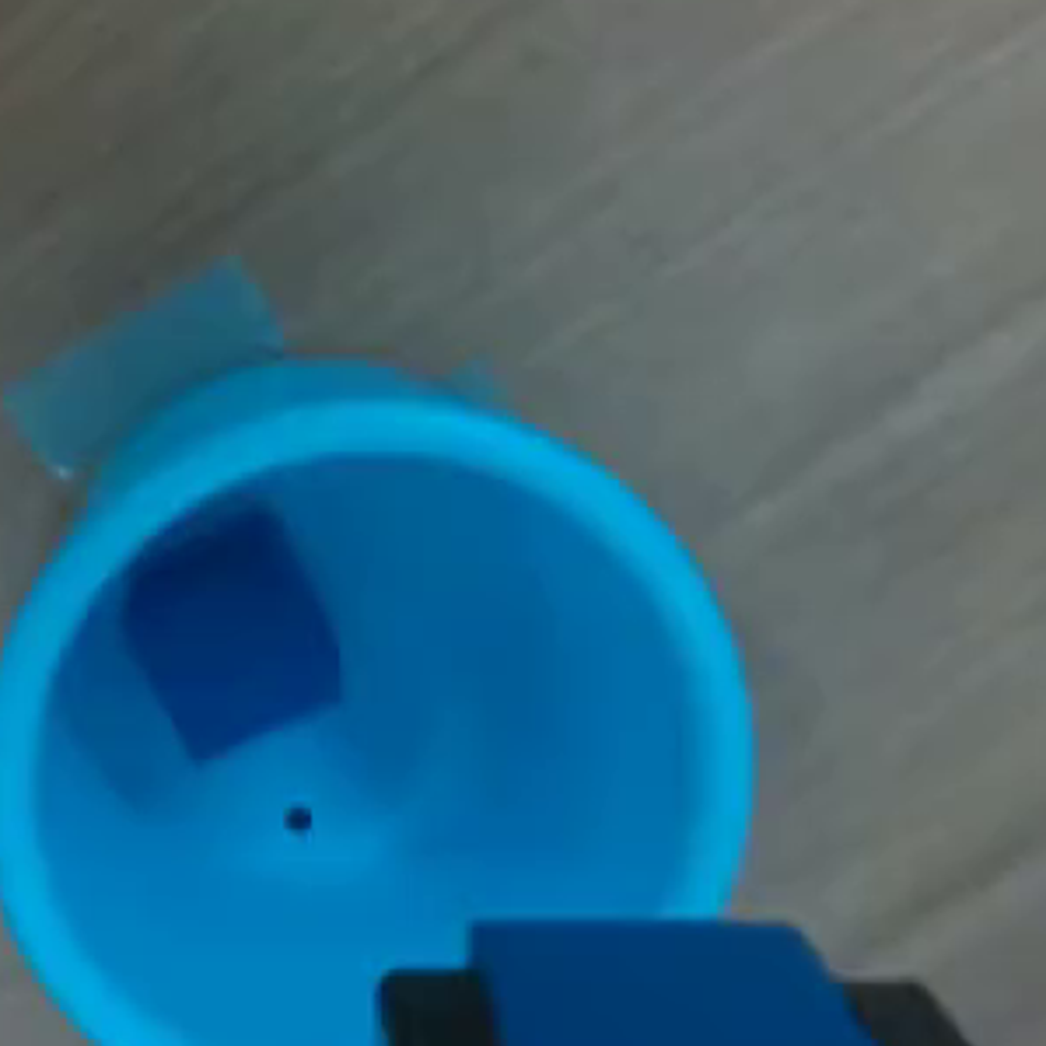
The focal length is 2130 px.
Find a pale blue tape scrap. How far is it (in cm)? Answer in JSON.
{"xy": [208, 330], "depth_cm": 33.8}
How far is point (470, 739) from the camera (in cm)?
34.3
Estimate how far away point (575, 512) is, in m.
0.272
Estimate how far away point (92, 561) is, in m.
0.269
